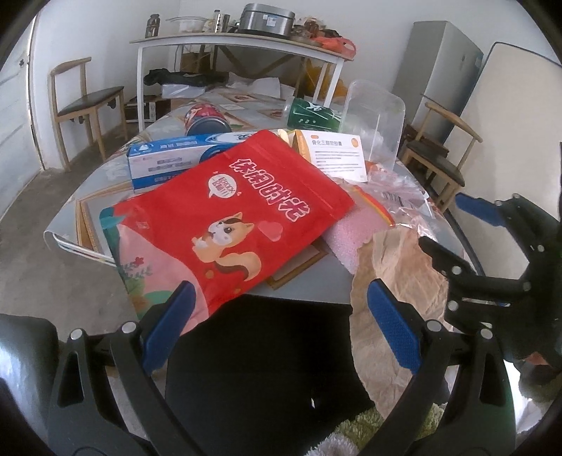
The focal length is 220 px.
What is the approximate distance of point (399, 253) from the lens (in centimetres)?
17.5

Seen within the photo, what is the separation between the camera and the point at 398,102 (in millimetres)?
284

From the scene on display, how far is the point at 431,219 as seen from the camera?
0.296 metres

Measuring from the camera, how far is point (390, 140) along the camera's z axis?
31.6 cm

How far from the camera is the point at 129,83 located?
4.065ft

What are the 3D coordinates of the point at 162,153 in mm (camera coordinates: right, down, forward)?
(-128, -75, 197)

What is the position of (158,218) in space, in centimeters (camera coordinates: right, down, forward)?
(-11.2, -0.5, 17.3)

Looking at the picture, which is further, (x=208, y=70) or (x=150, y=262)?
(x=208, y=70)

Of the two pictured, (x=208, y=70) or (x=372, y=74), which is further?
(x=372, y=74)

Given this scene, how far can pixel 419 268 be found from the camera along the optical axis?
0.188 metres

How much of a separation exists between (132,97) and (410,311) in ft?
7.520

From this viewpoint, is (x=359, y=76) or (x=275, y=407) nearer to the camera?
(x=275, y=407)

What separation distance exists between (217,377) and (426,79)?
2.265 m

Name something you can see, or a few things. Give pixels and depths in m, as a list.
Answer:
- red snack pouch [228, 224]: 0.183 m

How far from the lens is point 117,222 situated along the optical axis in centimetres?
15.3

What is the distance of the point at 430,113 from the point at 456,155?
68.0 centimetres

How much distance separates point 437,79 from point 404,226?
211.0 cm

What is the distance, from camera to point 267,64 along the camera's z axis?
157.7cm
